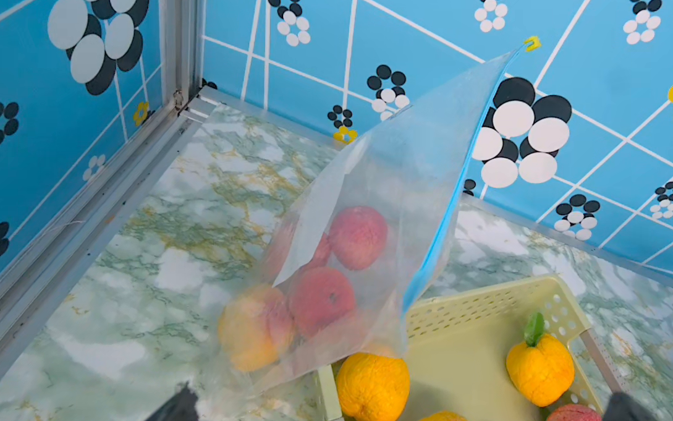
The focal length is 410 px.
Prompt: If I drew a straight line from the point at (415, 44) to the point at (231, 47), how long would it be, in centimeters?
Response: 25.6 cm

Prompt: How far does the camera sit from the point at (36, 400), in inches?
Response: 14.3 in

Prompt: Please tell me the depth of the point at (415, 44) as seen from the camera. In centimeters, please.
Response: 51.3 cm

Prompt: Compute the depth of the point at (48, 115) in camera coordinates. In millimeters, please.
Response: 410 mm

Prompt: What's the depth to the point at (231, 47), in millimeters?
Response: 587 mm

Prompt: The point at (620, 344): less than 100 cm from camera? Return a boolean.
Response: True

